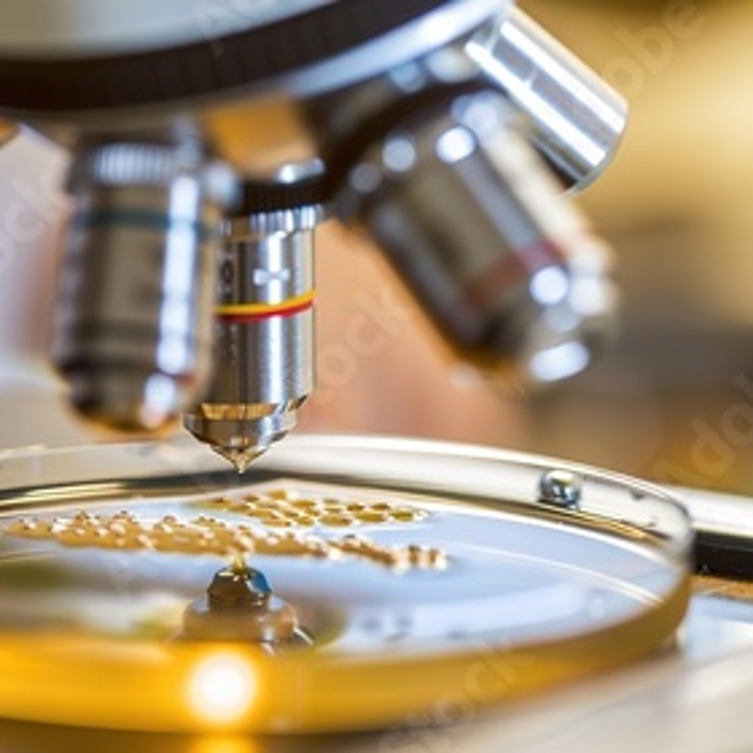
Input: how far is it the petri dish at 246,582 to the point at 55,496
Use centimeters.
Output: My estimate is 4.9 centimeters.
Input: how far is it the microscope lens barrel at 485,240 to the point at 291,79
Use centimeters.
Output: My estimate is 2.3 centimeters.
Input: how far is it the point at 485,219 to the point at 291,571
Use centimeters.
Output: My estimate is 7.6 centimeters.
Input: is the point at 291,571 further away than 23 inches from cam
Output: no
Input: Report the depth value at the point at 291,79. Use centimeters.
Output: Approximately 26.0 centimeters.
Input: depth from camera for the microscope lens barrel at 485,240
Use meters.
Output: Approximately 0.256 meters.
